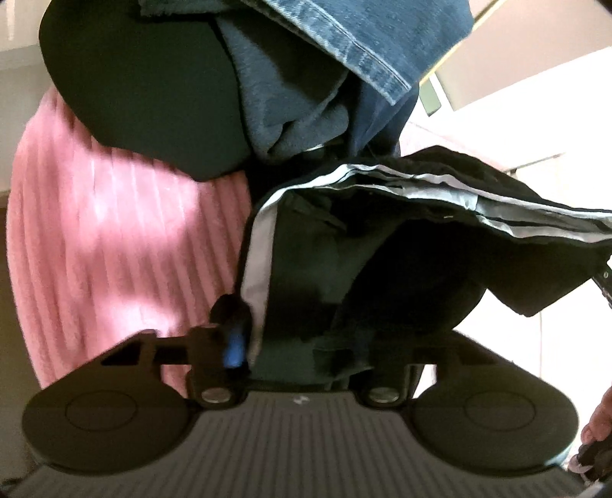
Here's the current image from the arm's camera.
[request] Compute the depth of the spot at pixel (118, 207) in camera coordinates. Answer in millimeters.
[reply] 167
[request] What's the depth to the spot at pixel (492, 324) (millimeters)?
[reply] 629
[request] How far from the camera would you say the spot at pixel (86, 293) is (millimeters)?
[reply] 144
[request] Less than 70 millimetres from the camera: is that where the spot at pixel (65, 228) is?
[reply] nope
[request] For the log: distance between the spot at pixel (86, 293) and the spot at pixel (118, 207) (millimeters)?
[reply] 64
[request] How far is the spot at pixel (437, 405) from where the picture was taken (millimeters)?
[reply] 55
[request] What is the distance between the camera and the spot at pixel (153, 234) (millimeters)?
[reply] 182
